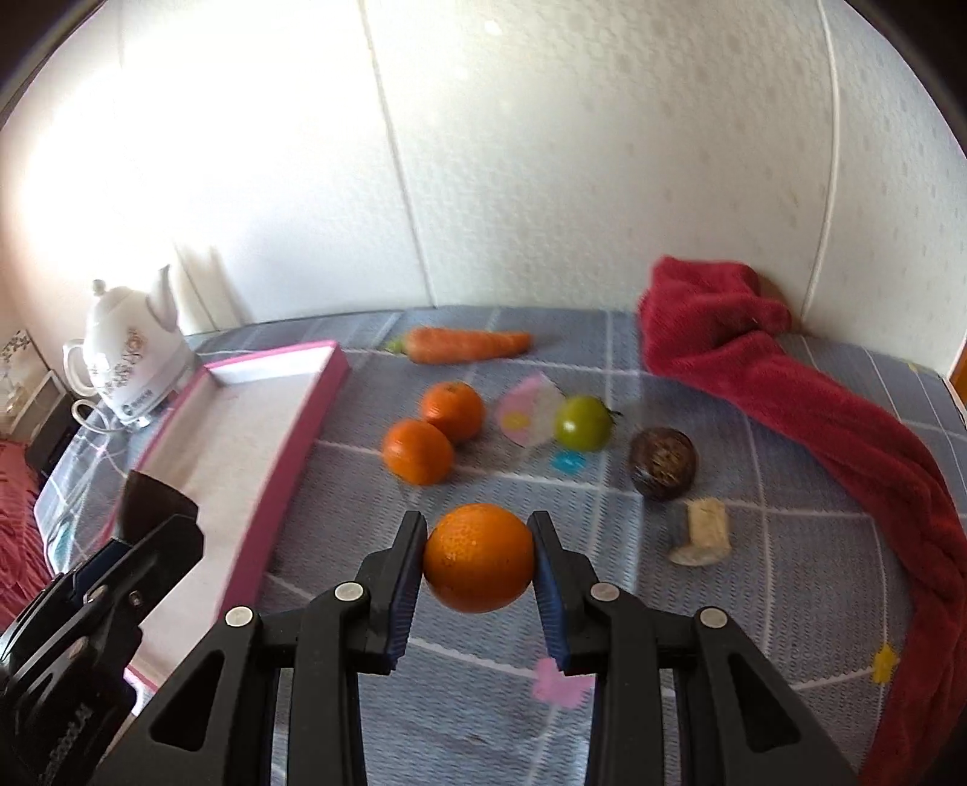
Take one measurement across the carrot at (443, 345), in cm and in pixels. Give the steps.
True size ~ 11.2 cm
Endpoints: (390, 345), (530, 345)
Size in the image = 530 - 390 = 140 px
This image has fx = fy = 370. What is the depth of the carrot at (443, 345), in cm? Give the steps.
Distance = focal length * true size / size in the image = 370 * 11.2 / 140 = 29.6 cm
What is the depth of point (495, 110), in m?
0.216
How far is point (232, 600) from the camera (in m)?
0.154
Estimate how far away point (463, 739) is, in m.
0.120
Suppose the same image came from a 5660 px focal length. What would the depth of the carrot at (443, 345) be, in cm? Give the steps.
Distance = focal length * true size / size in the image = 5660 * 11.2 / 140 = 452.8 cm
